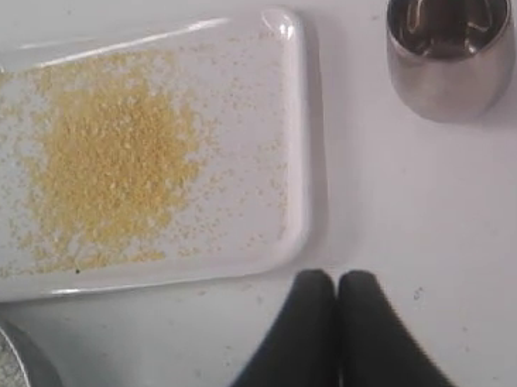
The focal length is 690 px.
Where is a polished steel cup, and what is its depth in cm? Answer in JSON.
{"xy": [451, 30], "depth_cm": 44.1}
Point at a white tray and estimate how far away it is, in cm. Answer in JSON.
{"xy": [236, 65], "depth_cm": 50.0}
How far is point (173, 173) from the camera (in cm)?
46.7
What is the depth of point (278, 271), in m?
0.423
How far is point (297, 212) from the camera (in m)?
0.437
